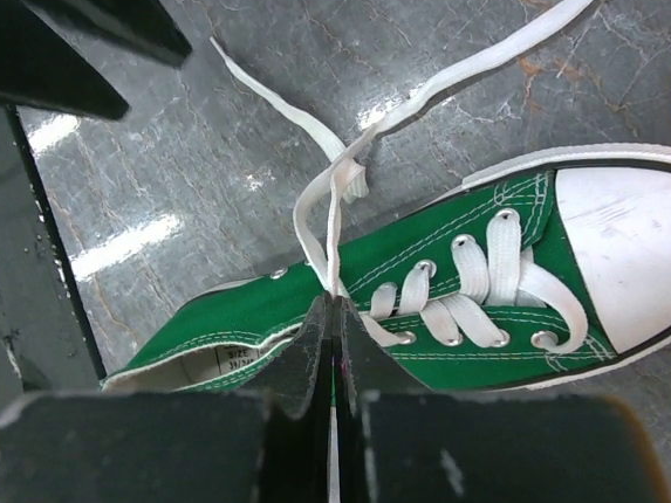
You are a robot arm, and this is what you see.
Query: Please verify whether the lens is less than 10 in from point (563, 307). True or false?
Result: true
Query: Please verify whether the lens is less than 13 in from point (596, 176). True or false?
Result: true
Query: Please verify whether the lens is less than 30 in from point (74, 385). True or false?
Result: true
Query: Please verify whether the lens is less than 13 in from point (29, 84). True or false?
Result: true
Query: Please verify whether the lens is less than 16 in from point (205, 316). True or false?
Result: true
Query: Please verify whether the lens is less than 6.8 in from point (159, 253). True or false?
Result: false
